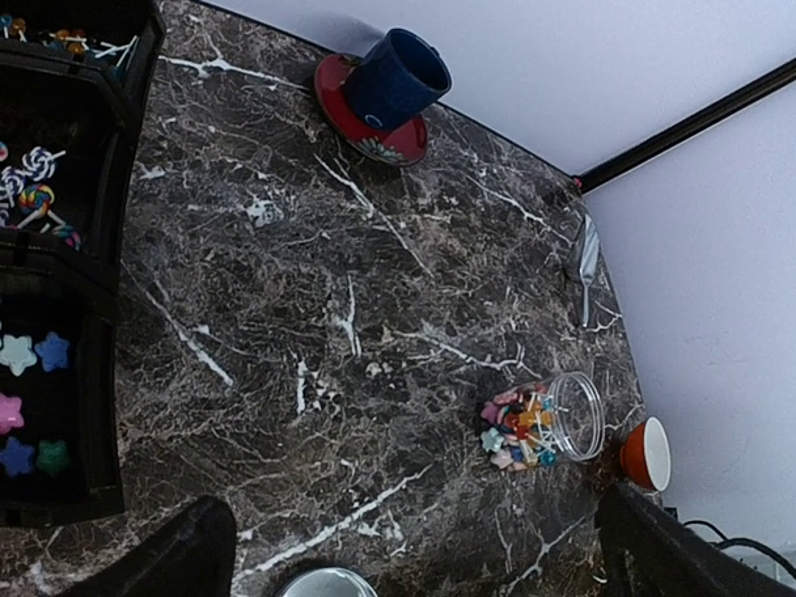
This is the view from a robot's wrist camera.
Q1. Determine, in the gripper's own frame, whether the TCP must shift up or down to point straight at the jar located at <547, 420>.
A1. down

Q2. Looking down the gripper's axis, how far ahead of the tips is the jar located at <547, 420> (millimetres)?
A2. 236

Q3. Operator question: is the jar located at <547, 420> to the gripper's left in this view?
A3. no

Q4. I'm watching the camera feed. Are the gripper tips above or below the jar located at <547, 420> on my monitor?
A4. below

